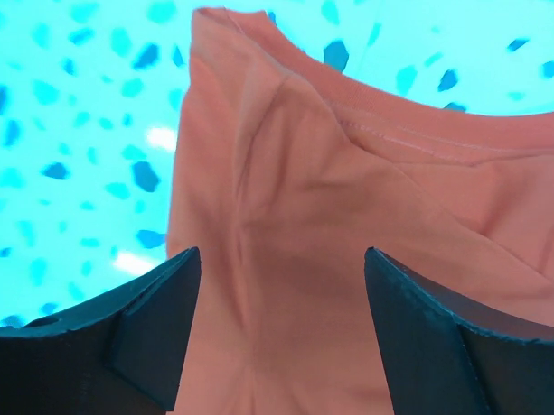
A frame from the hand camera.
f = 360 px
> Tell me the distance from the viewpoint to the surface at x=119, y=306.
8.5 cm or so.
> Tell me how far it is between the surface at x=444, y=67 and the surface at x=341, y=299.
Close to 13.3 cm.
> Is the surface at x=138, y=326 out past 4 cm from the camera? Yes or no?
yes
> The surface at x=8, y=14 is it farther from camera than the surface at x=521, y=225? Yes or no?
yes
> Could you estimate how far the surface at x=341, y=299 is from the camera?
Close to 18.8 cm.
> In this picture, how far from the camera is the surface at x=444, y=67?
Around 18.1 cm.
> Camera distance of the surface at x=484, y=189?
About 17.3 cm from the camera.
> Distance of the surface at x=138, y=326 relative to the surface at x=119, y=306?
Looks like 0.7 cm.
